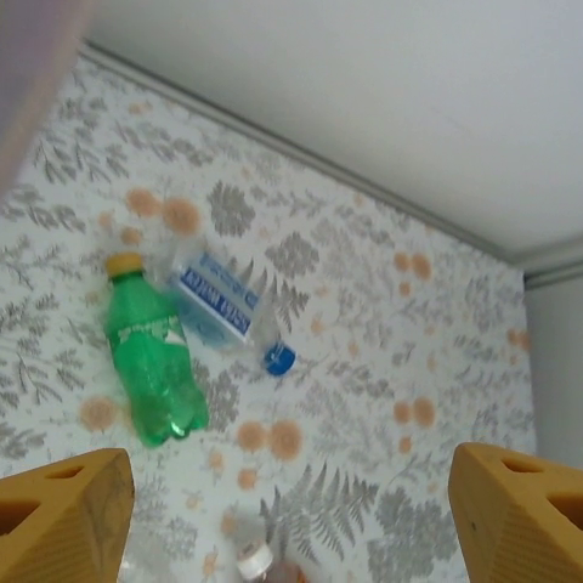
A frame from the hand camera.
If the blue cap @ column 279, row 358 and the green bottle @ column 153, row 363 were swept rightward together in the camera's view, which of the green bottle @ column 153, row 363 or the blue cap @ column 279, row 358 would be at the back, liable to be bumped from behind? Return JSON.
Answer: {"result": "the green bottle"}
Moving from the blue cap @ column 279, row 358 to the green bottle @ column 153, row 363, does the horizontal pixel coordinate increase? Return JSON.
Answer: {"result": "no"}
